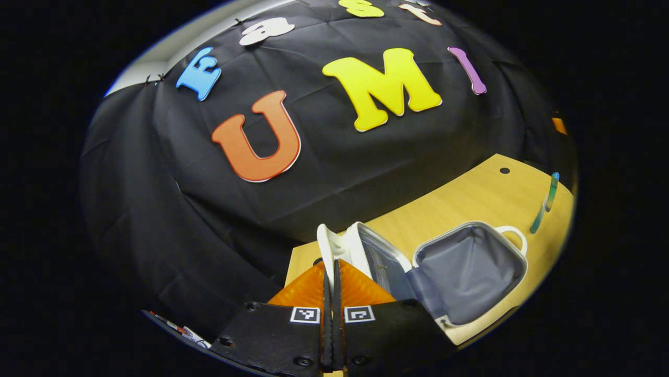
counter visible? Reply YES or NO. YES
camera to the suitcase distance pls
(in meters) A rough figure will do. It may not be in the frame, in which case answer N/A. The depth at the suitcase is 0.24 m.
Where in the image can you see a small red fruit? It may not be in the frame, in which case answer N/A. N/A
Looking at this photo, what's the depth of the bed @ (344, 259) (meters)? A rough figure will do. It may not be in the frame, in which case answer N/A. N/A
